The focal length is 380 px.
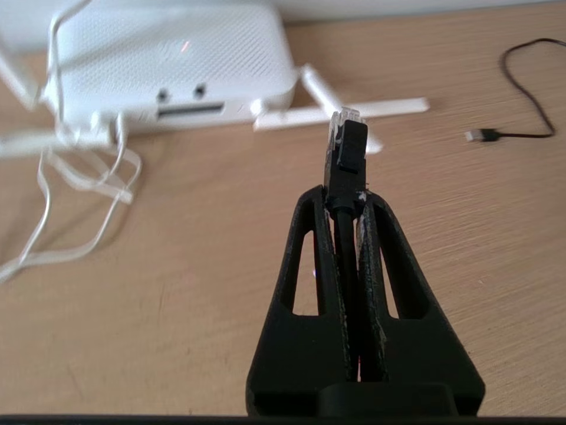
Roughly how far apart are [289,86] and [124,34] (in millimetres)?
154

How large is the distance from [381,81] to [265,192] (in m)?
0.181

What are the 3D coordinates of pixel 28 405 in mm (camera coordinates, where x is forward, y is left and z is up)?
(250, 161, -123)

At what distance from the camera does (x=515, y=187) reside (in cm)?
34.2

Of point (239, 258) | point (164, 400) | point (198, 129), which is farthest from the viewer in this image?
point (198, 129)

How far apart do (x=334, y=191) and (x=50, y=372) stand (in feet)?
0.822

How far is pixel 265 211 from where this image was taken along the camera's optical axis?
0.316 metres

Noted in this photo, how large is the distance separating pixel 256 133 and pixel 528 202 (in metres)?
0.259

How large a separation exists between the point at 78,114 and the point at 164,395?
22.1 cm

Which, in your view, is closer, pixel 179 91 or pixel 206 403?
pixel 206 403

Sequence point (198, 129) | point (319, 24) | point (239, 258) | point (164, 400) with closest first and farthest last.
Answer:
point (164, 400) < point (239, 258) < point (198, 129) < point (319, 24)

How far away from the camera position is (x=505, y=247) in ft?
1.025

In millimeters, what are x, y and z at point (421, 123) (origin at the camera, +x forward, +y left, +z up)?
(370, -138, 88)

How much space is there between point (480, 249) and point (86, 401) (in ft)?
1.027

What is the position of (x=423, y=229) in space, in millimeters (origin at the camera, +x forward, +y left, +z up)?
(315, -120, -14)

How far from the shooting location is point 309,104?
0.365 metres

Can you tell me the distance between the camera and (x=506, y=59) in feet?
1.384

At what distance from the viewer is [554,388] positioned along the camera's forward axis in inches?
10.34

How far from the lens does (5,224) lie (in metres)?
0.298

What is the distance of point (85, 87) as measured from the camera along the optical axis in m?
0.320

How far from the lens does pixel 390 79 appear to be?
0.394 m

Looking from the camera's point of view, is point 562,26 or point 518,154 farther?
point 562,26
